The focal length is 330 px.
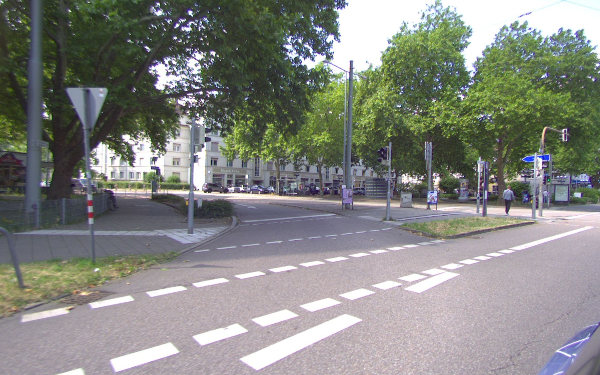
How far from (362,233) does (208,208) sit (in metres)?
8.01

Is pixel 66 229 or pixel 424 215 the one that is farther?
pixel 424 215

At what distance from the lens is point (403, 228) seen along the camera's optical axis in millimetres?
12184

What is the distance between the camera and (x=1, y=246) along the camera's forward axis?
7145 mm

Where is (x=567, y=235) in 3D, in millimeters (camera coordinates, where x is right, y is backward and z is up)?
(9076, -11178, -1556)

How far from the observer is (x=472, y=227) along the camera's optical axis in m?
11.6

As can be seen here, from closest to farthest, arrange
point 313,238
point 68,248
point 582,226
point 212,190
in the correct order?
point 68,248 → point 313,238 → point 582,226 → point 212,190

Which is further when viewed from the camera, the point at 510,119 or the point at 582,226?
the point at 510,119

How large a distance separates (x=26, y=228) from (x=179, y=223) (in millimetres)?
4649

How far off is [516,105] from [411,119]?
33.0 feet

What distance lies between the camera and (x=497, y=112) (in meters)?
29.8

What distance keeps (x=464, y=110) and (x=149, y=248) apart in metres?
34.9

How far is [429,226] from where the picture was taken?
1197 centimetres

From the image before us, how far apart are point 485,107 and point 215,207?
29190 mm

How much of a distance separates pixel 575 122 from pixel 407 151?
22.2 metres

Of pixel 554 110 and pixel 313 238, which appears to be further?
pixel 554 110

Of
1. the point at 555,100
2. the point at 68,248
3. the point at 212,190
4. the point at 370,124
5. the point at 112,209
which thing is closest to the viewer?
the point at 68,248

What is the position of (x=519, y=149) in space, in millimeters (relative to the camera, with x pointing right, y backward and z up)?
(28706, -43023, 4823)

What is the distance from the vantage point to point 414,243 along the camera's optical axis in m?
8.96

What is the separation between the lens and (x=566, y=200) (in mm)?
37713

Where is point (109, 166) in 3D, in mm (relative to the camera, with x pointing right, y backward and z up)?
(-45393, -79039, 4713)

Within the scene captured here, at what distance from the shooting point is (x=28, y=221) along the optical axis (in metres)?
10.0

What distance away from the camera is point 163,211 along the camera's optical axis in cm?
1925
